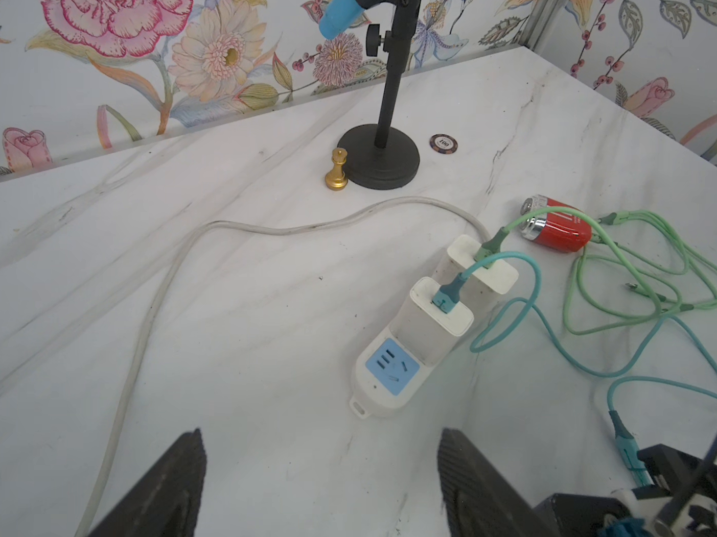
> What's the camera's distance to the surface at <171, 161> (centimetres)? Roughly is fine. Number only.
41
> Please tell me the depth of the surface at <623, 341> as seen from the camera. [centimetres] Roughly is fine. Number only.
37
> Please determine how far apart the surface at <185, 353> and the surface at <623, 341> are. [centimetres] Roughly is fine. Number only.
42
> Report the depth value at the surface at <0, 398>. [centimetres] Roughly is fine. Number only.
25
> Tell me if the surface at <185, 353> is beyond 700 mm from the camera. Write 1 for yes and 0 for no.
0
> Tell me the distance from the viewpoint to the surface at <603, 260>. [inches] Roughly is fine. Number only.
17
